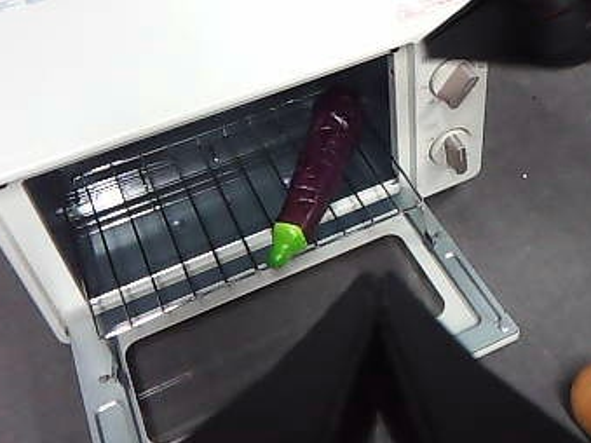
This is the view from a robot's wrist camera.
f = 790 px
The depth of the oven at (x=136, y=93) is 20.3 inches.
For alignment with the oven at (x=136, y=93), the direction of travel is left.
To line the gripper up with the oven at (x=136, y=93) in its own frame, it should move 6.2 inches to the left and 3.2 inches down.
